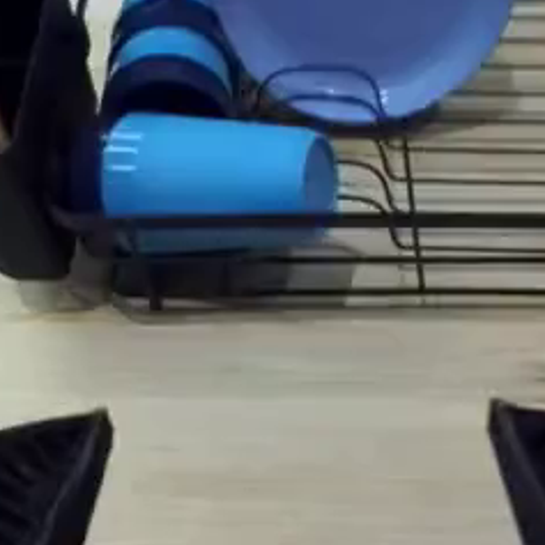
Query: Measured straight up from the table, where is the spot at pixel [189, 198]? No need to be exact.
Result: 9 cm.
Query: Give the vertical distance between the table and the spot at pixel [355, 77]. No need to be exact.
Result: 4 cm.
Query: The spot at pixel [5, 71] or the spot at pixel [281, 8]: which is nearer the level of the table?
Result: The spot at pixel [281, 8].
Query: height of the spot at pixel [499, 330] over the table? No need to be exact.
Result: 0 cm.
